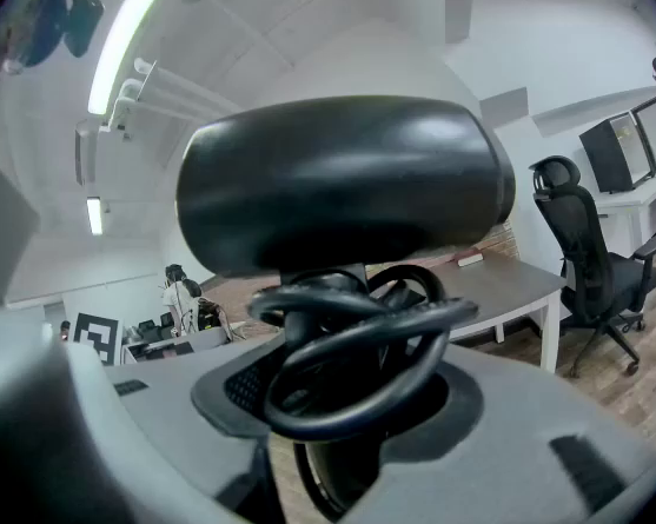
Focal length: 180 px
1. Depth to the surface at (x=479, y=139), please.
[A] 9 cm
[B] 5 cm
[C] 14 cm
B
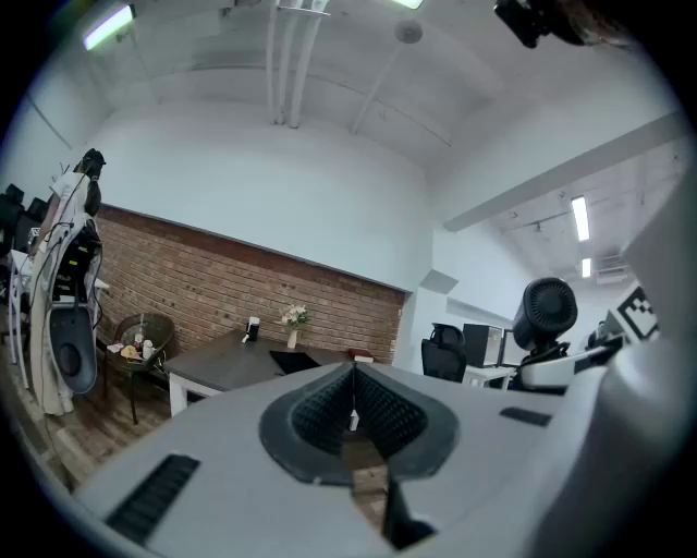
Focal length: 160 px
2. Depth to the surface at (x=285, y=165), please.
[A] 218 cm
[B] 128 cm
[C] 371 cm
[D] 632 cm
B
